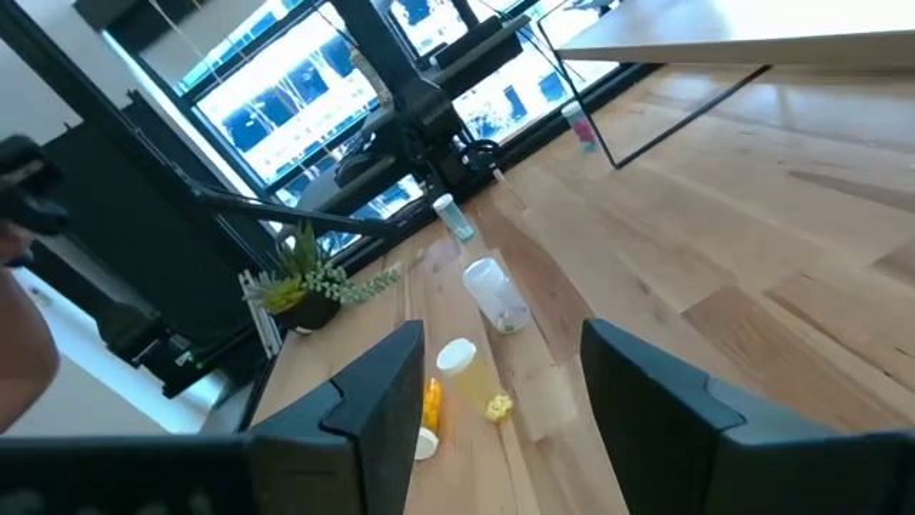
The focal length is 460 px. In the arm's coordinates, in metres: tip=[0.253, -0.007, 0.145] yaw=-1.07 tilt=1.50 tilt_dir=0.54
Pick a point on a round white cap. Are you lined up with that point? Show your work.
Round white cap: pixel (455, 356)
Going straight down, the gripper lands: below the picture
Error right in the picture ≈ -0.082 m
Error up in the picture ≈ 0.153 m
Picture right, in the arm's axes = (cos(yaw), sin(yaw)) = (cos(-1.07), sin(-1.07)) = (0.480, -0.877)
Picture up, in the arm's axes = (-sin(yaw), cos(yaw)) = (0.877, 0.480)
Move = error right × picture right + error up × picture up = -0.082 × (0.480, -0.877) + 0.153 × (0.877, 0.480) = (0.095, 0.145) m
Goal = tip + move = (0.253, -0.007) + (0.095, 0.145) = (0.348, 0.138) m
Distance to move = √(0.095² + 0.145²) = 0.173 m
Lined up (within 0.02 m)? 0.173 ≥ 0.02, so no
